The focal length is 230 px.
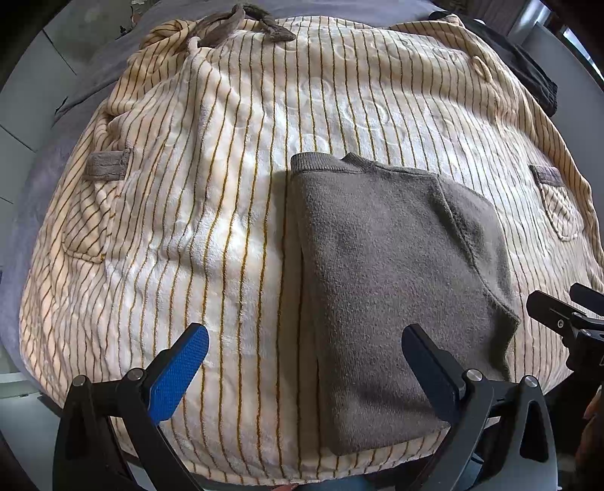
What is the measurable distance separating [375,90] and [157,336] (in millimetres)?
423

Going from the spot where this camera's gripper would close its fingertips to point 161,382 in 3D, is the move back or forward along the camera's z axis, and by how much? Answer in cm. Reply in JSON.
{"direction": "back", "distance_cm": 6.9}

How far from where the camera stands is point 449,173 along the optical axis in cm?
24.9

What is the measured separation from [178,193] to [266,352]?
19.6 centimetres

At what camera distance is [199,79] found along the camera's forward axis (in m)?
0.233

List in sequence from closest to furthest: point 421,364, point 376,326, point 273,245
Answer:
1. point 421,364
2. point 376,326
3. point 273,245

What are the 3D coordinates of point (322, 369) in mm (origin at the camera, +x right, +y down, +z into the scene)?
(16, 95, 176)

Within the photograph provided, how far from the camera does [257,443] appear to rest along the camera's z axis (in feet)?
0.535

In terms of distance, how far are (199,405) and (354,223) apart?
0.224 meters

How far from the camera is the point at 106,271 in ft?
0.703

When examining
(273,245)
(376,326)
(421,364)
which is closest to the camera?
(421,364)

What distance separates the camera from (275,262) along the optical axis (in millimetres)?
220

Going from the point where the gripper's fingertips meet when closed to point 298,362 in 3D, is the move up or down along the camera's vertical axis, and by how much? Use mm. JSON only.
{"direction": "down", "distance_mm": 62}

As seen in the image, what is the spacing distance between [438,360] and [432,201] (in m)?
0.186

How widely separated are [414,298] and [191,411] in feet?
0.758

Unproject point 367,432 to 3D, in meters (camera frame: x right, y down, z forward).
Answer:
(0.052, 0.143, 0.142)

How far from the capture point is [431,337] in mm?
164

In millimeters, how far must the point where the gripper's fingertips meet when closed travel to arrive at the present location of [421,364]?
72

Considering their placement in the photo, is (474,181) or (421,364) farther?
(474,181)

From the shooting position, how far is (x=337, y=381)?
0.161 meters

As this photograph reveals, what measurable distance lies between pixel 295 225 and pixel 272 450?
0.750ft

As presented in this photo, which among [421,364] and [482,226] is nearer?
[421,364]

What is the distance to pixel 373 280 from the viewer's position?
17.9 centimetres

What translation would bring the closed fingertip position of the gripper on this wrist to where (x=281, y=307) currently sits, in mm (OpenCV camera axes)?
(-20, 13, 79)

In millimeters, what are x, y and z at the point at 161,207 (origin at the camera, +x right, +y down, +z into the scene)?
(-164, -56, 228)

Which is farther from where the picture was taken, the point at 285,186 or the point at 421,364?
the point at 285,186

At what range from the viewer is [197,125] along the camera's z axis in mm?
241
